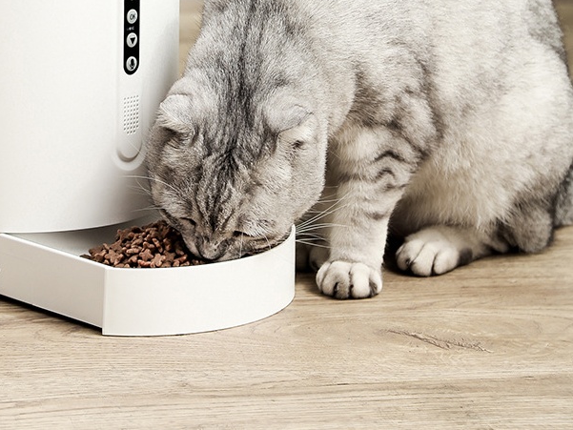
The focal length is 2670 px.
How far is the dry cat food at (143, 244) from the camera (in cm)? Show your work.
Opposite edges: (85, 258), (200, 259)
Actual span ≈ 6.9 cm
Span in the image = √((200 − 85)² + (259 − 258)²) = 115 px
Depth = focal length × actual span / span in the image = 2670 × 6.9 / 115 = 160.2 cm
